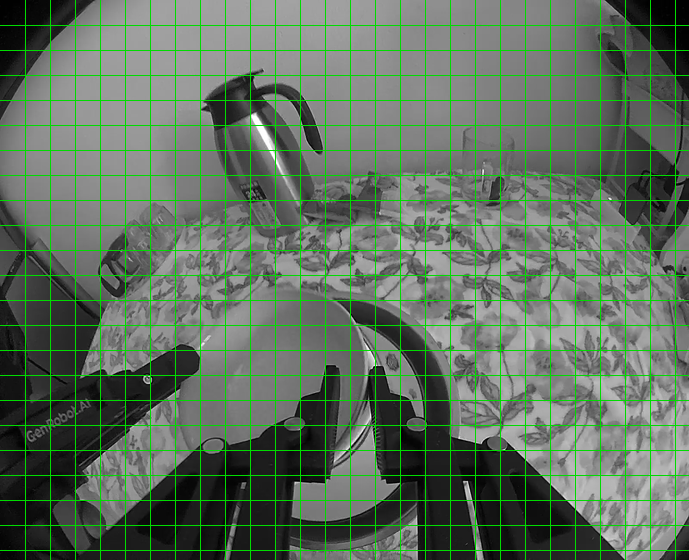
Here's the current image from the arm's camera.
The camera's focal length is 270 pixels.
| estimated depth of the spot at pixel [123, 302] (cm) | 48.0 |
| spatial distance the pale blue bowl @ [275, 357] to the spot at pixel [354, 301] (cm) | 11.0 |
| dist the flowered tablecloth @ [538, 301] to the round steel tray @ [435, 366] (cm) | 17.6 |
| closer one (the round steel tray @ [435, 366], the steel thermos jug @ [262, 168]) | round steel tray |
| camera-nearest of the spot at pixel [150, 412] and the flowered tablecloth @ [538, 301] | flowered tablecloth @ [538, 301] |
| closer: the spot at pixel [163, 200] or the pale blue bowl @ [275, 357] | pale blue bowl @ [275, 357] |
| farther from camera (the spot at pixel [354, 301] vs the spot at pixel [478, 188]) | spot at pixel [478, 188] |
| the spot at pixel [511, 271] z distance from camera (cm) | 28.7 |
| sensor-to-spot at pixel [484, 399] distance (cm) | 21.9 |
